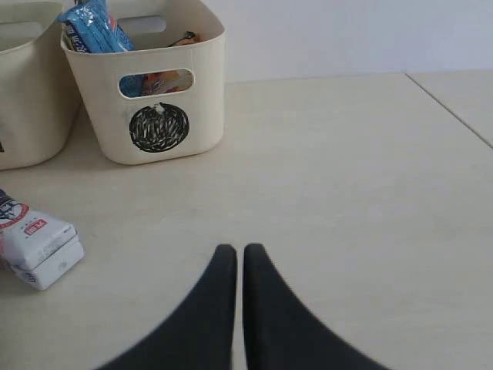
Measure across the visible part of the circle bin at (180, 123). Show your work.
Actual span ≈ 15.7 cm
Edges: (77, 82), (223, 82)
Span in pixels = 223 - 77 = 146 px
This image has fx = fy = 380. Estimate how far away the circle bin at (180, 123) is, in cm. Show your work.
Distance from the camera = focal length * actual span / span in pixels = 380 * 15.7 / 146 = 40.9 cm
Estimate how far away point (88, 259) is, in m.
0.351
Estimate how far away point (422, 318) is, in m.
0.297
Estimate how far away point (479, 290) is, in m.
0.317
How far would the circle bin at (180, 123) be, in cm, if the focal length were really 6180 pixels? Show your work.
Distance from the camera = focal length * actual span / span in pixels = 6180 * 15.7 / 146 = 664.6 cm
